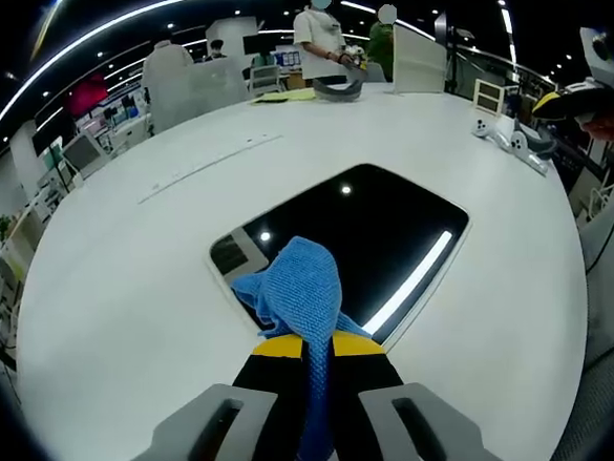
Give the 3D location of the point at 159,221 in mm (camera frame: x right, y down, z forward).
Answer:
(-194, -13, 244)

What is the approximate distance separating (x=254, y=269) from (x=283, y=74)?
5.03 m

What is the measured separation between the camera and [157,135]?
0.67m

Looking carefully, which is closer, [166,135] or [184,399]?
[184,399]

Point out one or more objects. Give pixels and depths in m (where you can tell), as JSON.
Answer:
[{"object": "crumpled blue woven cleaning cloth", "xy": [301, 292], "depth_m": 0.112}, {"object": "broad white table", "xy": [121, 292]}]

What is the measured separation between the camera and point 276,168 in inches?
11.95

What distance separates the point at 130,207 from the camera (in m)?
0.28

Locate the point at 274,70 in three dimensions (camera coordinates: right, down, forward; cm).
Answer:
(-46.0, -220.5, 246.4)

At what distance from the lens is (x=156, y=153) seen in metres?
0.47

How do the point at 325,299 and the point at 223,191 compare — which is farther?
the point at 223,191

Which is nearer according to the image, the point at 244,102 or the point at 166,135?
the point at 166,135

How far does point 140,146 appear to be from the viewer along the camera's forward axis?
615 millimetres

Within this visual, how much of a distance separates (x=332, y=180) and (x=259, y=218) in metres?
0.10

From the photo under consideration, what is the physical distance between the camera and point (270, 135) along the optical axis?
41.6 centimetres

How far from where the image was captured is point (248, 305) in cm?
14.7

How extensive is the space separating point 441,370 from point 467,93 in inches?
90.73

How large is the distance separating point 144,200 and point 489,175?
573mm

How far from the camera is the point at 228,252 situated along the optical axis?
7.36 inches
